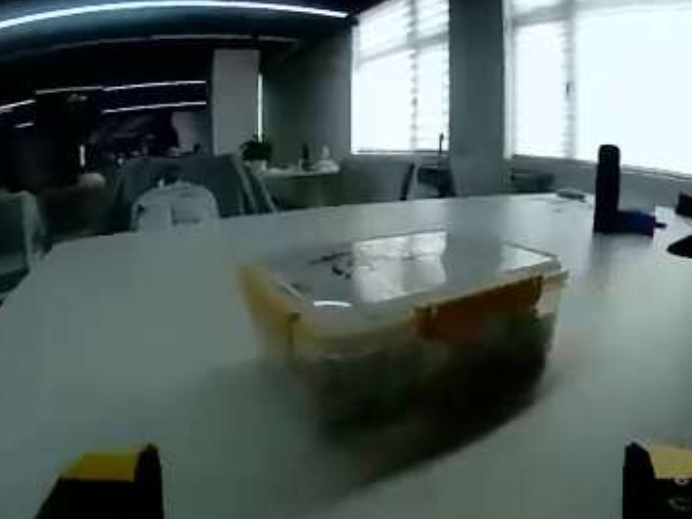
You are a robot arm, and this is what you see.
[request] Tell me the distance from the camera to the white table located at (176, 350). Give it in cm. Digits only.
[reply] 35.7
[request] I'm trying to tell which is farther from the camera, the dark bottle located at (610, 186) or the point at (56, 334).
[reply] dark bottle located at (610, 186)
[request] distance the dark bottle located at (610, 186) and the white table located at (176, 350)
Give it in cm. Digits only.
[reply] 96.0
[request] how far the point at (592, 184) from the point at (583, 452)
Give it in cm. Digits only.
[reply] 258.7
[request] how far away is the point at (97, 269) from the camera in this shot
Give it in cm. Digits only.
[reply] 64.0
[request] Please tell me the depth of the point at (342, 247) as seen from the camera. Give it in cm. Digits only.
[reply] 34.2
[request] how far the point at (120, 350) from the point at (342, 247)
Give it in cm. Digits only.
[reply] 24.3
